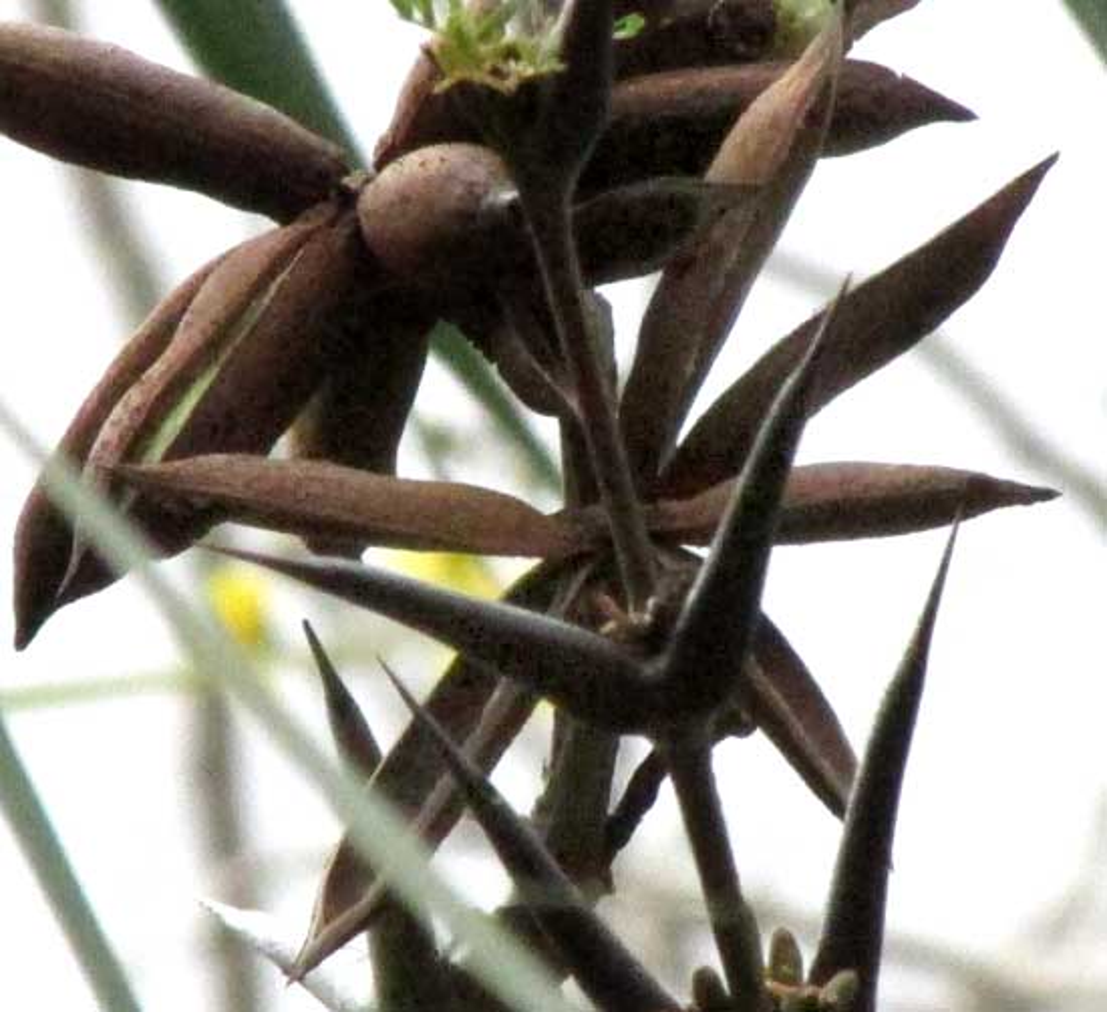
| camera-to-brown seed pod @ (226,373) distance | 0.285 m |
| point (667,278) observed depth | 0.279 m |
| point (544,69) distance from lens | 0.236 m |
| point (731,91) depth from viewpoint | 0.285 m |
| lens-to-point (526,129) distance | 0.240 m |
